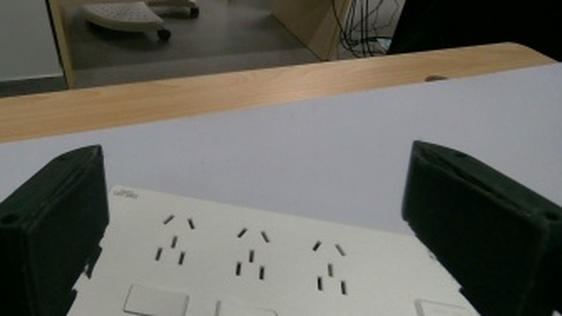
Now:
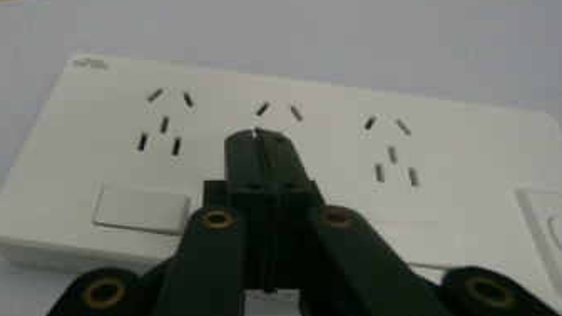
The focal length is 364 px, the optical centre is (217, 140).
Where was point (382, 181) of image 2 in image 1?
[321, 289]
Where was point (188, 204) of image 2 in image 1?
[187, 301]
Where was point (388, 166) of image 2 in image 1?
[327, 278]
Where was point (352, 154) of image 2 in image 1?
[301, 269]
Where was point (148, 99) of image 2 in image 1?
[163, 222]
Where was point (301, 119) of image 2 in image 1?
[268, 241]
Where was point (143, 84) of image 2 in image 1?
[160, 211]
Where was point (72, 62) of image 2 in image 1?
[113, 192]
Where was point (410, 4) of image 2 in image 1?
[362, 146]
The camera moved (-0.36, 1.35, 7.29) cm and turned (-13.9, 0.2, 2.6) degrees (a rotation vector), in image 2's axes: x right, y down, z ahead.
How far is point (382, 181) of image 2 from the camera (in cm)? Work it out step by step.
Match in image 1: (321, 289)
Lens distortion: small
Corrected for the turn = (321, 289) rotated by (13.9, -0.2, -2.6) degrees = (317, 189)
Shift in x = 317 - 382 = -65 px
Pixels from centre = 317 - 217 = 100 px
Depth = (focal length × move right - pixels from centre × move ahead) / shift = (364 × (-0.36) - 100 × 7.29) / (-65) = (-131.04 - 729) / (-65) = -860.04 / (-65) = 13.2 cm
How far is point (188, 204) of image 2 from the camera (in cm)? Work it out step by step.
Match in image 1: (187, 301)
Lens distortion: small
Corrected for the turn = (187, 301) rotated by (13.9, -0.2, -2.6) degrees = (193, 205)
Shift in x = 193 - 188 = 5 px, too small to triangulate
Depth by eye ≈ 12.0 cm
